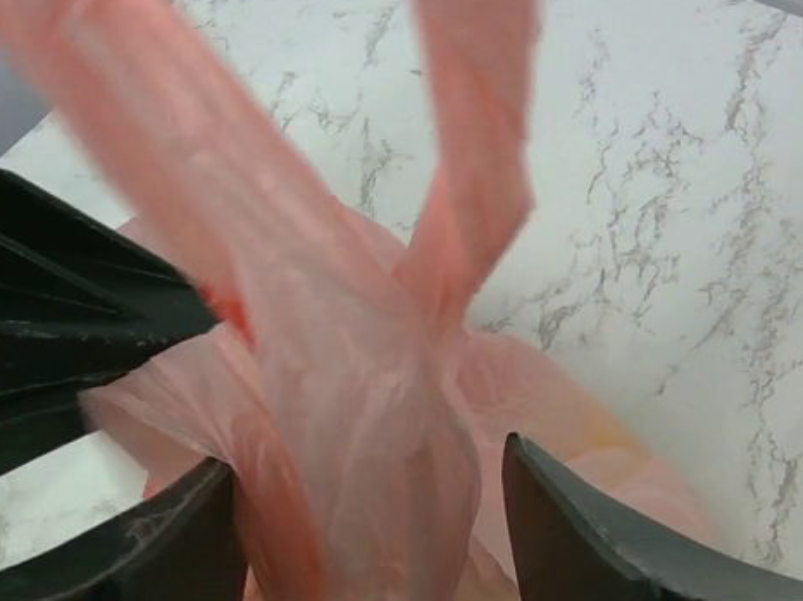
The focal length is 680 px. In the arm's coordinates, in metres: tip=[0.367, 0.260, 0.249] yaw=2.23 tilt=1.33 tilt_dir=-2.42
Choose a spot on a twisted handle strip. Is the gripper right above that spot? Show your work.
Twisted handle strip: pixel (359, 465)
Where the gripper would land: (379, 455)
Gap right in the picture ≈ 0.003 m
Gap up in the picture ≈ -0.011 m
Picture right, in the arm's axes = (cos(yaw), sin(yaw)) = (cos(2.23), sin(2.23)) = (-0.612, 0.790)
Picture up, in the arm's axes = (-sin(yaw), cos(yaw)) = (-0.790, -0.612)
Move = gap right × picture right + gap up × picture up = 0.003 × (-0.612, 0.790) + (-0.011) × (-0.790, -0.612) = (0.007, 0.009) m
Target = tip + move = (0.367, 0.260) + (0.007, 0.009) = (0.374, 0.269) m
Distance to move = √(0.007² + 0.009²) = 0.011 m
Lined up (within 0.02 m)? 0.011 < 0.02, so yes
